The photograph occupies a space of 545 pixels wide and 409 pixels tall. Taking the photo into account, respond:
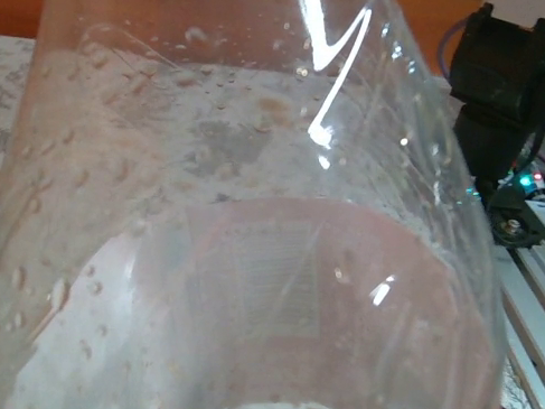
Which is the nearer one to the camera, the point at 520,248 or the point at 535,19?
the point at 535,19

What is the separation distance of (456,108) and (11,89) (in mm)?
470

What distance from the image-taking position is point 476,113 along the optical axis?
0.381m

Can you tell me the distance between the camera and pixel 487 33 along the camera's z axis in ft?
1.148

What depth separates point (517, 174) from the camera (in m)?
0.413

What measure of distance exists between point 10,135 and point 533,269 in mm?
458

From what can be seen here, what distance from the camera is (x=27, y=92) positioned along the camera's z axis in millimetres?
426

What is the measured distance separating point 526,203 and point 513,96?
4.23 inches

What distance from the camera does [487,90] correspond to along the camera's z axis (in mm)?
358

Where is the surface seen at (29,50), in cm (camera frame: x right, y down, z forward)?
(-33.2, -20.9, 57.2)

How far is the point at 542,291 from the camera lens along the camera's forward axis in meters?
0.324

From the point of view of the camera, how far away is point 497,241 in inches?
14.29

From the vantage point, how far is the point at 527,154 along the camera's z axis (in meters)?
0.397

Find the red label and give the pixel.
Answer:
(337,269)

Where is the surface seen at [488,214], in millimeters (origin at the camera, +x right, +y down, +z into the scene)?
(185, 9, 383)
